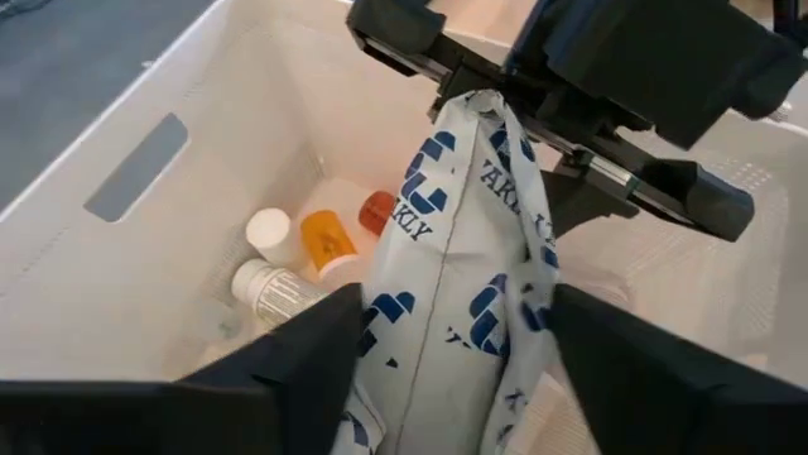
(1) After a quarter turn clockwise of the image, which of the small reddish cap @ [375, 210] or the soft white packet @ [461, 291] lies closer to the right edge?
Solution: The small reddish cap.
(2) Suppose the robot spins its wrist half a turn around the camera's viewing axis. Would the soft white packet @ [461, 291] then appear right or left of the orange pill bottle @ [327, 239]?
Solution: Left.
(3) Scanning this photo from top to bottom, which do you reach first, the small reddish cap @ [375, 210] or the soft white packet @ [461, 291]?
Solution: The small reddish cap.
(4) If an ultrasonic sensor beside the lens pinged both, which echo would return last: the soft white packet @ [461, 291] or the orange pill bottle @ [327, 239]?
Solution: The orange pill bottle.
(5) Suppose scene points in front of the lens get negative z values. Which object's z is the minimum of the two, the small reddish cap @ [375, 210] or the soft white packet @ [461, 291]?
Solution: The small reddish cap.
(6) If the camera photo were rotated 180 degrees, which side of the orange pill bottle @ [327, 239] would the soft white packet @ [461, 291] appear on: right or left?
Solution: Left.
